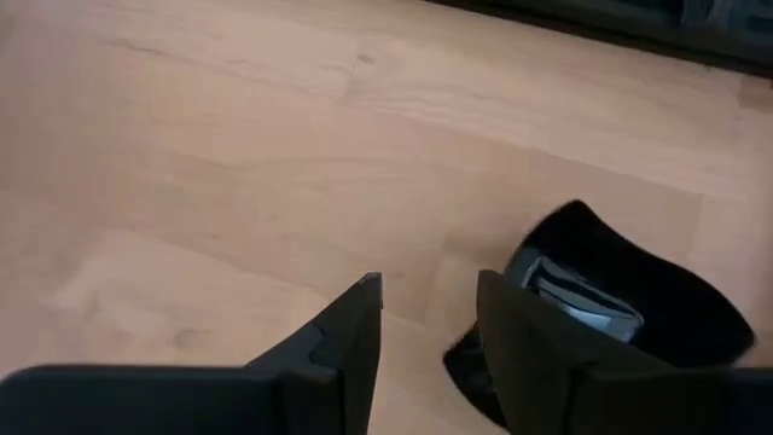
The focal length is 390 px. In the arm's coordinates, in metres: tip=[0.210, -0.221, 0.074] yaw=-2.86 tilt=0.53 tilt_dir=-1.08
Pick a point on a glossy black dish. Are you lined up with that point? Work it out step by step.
Glossy black dish: at (604, 303)
Going straight down, the gripper lands at: (430, 285)
Gap right in the image ≈ 0.076 m
Gap up in the image ≈ -0.007 m
Image right, in the arm's axes = (cos(yaw), sin(yaw)) = (cos(-2.86), sin(-2.86)) = (-0.961, -0.278)
Image up, in the arm's axes = (-sin(yaw), cos(yaw)) = (0.278, -0.961)
Move = gap right × image right + gap up × image up = 0.076 × (-0.961, -0.278) + (-0.007) × (0.278, -0.961) = (-0.075, -0.014) m
Target = tip + move = (0.210, -0.221) + (-0.075, -0.014) = (0.135, -0.235) m
Distance to move = √((-0.075)² + (-0.014)²) = 0.076 m
Lined up (within 0.02 m)? 0.076 ≥ 0.02, so no
